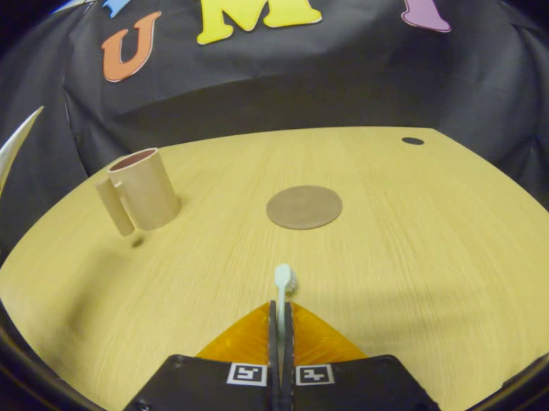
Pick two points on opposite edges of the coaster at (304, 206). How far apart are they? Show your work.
Real span ≈ 8.7 cm
Edges: (266, 207), (342, 207)
Span in pixels = 342 - 266 = 76 px
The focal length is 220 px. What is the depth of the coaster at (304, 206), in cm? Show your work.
Depth = focal length · real span / span in pixels = 220 · 8.7 / 76 = 25.2 cm
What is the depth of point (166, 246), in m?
0.22
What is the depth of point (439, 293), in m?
0.13
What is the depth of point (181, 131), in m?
0.59
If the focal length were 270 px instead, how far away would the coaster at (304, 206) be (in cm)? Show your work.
Depth = focal length · real span / span in pixels = 270 · 8.7 / 76 = 30.9 cm
